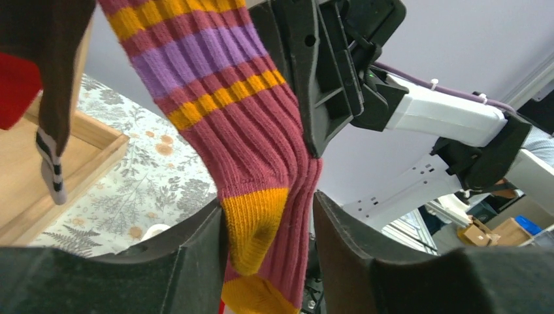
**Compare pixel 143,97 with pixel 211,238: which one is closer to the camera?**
pixel 211,238

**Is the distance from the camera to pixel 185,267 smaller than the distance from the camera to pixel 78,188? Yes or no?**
yes

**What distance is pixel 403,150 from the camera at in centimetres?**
79.4 cm

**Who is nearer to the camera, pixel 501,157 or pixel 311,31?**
pixel 311,31

